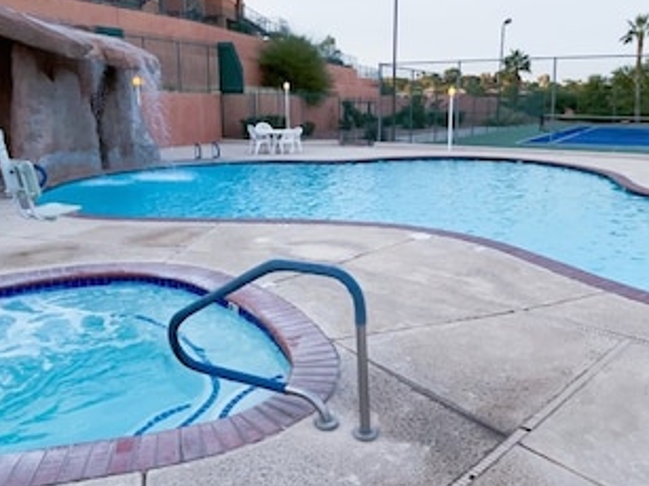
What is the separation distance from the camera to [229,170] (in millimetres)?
13708

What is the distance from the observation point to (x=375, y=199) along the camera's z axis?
1045 centimetres

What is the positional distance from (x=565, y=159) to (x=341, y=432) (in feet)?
42.0

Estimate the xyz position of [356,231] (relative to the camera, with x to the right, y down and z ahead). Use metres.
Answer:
(0.38, -0.15, 6.29)

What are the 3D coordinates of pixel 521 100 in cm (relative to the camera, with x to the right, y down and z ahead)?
(726, -526, 1952)

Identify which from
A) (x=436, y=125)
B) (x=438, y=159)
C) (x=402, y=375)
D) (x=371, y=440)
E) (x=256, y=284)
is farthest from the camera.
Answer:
(x=436, y=125)

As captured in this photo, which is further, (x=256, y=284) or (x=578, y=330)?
(x=256, y=284)

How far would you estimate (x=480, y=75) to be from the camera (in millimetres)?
18966

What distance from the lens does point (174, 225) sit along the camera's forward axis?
6.78m

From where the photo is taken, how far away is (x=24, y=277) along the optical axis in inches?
189

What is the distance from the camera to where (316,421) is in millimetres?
2524

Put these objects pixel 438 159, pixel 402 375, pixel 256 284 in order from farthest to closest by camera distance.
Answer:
1. pixel 438 159
2. pixel 256 284
3. pixel 402 375

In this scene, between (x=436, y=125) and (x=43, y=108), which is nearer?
(x=43, y=108)

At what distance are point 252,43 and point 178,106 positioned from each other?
1097cm

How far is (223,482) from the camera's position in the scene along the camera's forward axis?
214 cm

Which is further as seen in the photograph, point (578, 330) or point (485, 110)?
point (485, 110)

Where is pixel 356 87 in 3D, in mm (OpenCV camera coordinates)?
(2030, -9523, 33057)

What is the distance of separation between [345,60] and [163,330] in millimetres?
33762

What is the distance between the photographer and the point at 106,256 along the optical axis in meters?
5.40

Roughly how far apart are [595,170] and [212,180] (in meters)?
8.49

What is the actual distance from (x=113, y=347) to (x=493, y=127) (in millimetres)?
18658

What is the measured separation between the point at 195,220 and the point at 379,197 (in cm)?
456

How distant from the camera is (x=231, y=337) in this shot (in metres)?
4.07
